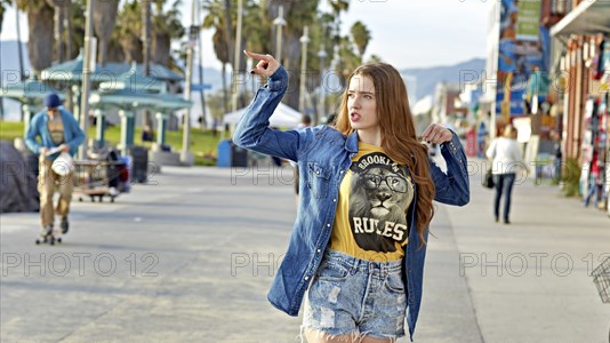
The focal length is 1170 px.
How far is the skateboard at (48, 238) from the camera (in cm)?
1427.3
